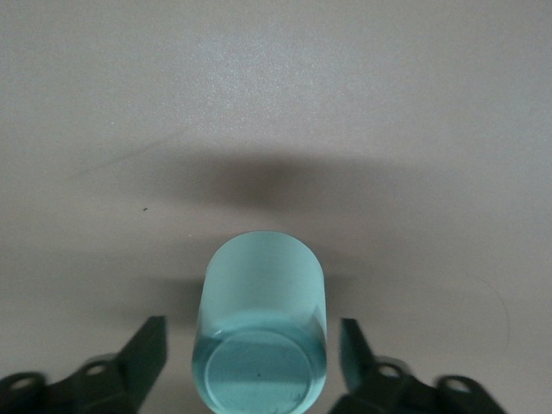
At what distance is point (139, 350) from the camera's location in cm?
12.3

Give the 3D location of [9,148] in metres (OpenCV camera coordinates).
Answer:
(-0.157, -0.035, 0.193)

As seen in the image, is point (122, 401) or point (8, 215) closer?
point (122, 401)

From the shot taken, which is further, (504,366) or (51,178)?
(504,366)

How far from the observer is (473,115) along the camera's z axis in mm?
193

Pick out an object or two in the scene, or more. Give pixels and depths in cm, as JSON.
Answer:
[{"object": "mint-green cup", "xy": [261, 323], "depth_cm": 13.0}]

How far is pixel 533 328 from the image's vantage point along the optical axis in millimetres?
226

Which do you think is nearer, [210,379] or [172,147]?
[210,379]

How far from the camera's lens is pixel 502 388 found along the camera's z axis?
0.237 meters

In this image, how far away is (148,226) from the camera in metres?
0.205

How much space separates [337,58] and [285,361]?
0.513ft

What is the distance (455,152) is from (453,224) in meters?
0.045

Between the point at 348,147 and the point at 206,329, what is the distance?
0.413 feet

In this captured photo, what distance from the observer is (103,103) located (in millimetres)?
188

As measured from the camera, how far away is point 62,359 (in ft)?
0.741

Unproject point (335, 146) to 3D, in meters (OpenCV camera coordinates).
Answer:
(0.033, -0.036, 0.196)

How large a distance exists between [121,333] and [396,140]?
216 millimetres

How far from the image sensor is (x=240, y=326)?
0.424ft
